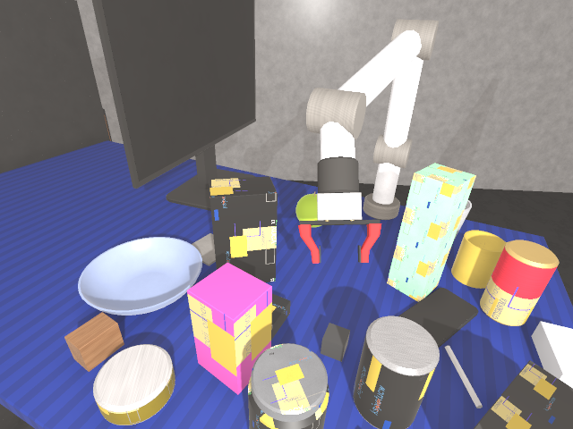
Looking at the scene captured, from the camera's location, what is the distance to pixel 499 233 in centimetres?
74.2

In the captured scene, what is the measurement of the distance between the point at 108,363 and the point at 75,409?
0.058m

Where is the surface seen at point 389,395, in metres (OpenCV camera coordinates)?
(0.105, 0.185, 0.335)

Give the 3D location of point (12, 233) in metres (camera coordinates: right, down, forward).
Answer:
(-0.562, 0.040, 0.675)

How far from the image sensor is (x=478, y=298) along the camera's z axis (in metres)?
0.558

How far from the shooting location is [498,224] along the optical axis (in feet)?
8.036

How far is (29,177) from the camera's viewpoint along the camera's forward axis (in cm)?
91.0

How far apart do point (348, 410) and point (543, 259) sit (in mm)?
337

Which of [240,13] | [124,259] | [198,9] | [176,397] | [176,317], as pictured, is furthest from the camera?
[240,13]

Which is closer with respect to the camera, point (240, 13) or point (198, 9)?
point (198, 9)

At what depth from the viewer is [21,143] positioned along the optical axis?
3.131 feet

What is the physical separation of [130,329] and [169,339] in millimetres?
64

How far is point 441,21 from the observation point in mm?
2363

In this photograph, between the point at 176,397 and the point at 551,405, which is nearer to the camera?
the point at 551,405

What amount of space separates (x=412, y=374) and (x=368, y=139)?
2.682 metres

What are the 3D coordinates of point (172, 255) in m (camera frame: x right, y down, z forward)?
(-0.209, 0.075, 0.601)

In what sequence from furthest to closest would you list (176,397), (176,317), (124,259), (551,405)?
(124,259)
(176,317)
(176,397)
(551,405)

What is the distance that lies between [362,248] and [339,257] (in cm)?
19.7

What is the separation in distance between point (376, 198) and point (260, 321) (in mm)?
487

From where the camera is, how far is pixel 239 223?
50.2 centimetres

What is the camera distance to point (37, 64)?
944 mm

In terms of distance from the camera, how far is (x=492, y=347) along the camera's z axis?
473 millimetres

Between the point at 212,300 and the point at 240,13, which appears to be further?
the point at 240,13
